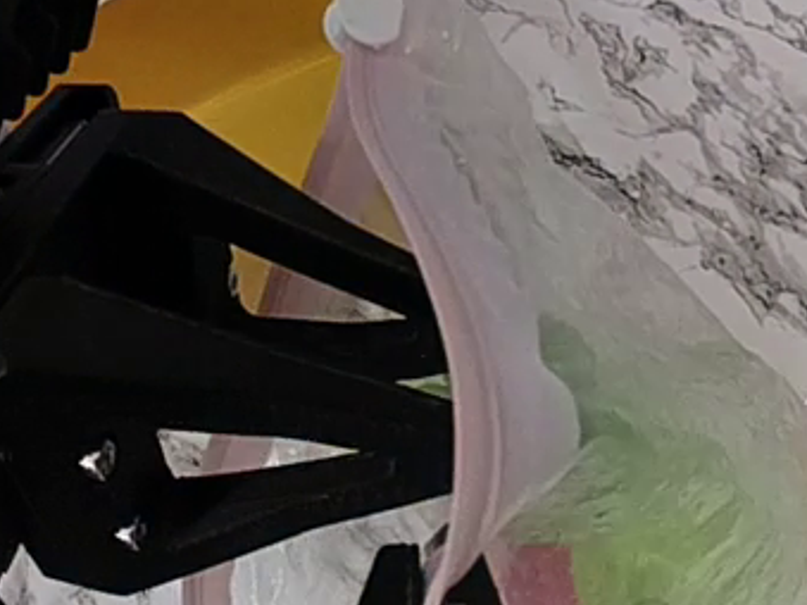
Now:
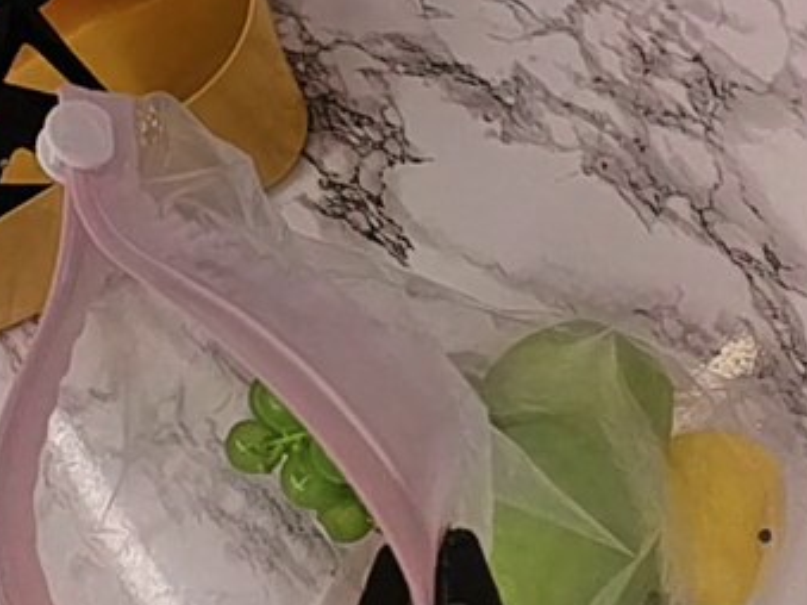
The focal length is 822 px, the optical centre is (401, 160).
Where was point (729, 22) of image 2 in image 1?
out of view
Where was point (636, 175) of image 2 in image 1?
[751, 271]
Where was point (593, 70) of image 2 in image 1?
[714, 168]
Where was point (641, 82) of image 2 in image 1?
[757, 181]
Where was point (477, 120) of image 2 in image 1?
[604, 212]
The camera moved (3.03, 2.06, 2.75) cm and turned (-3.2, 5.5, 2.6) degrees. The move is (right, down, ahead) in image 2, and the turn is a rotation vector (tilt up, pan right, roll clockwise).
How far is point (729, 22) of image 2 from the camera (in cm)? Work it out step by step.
Same point in image 1: out of view, so can't triangulate
Estimated depth ≈ 41.9 cm
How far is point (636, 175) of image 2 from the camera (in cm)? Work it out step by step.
Same point in image 1: (751, 271)
Lens distortion: too large to triangulate
Estimated depth ≈ 39.6 cm
